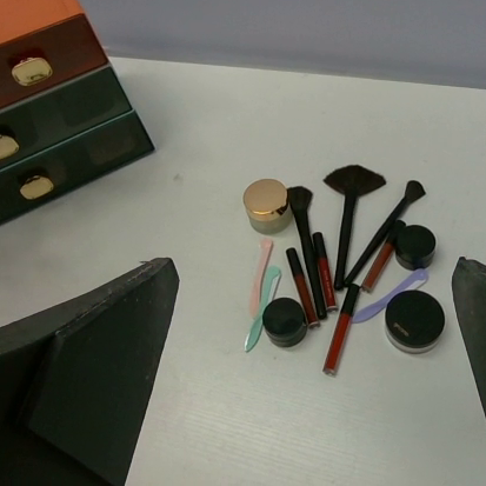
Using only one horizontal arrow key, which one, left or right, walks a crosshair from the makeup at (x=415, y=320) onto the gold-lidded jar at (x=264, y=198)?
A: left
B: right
A: left

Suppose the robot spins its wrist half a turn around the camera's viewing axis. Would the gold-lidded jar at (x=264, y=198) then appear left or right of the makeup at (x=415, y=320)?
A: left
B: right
B: right

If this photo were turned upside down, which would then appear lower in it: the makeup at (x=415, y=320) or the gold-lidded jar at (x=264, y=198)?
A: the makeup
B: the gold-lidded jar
B: the gold-lidded jar

